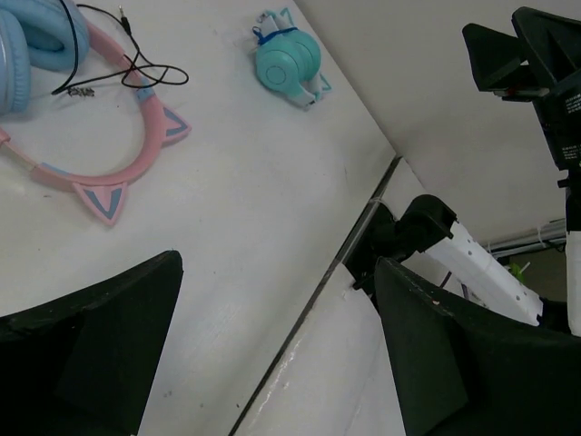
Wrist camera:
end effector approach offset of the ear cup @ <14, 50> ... 20.6 centimetres
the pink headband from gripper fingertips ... 27.0 centimetres
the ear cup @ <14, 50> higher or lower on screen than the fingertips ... Higher
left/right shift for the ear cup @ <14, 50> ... Left by 22.0 centimetres
